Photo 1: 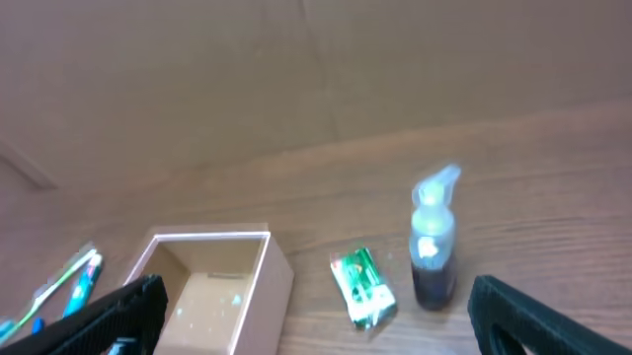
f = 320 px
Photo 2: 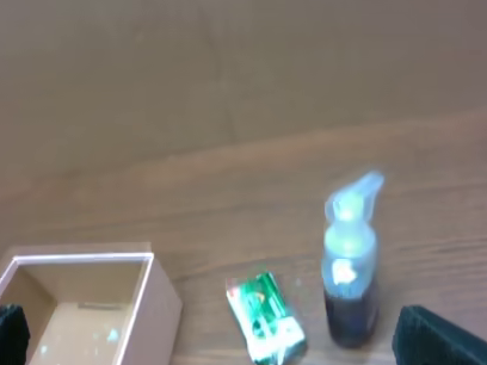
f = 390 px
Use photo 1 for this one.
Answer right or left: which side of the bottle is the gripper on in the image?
left
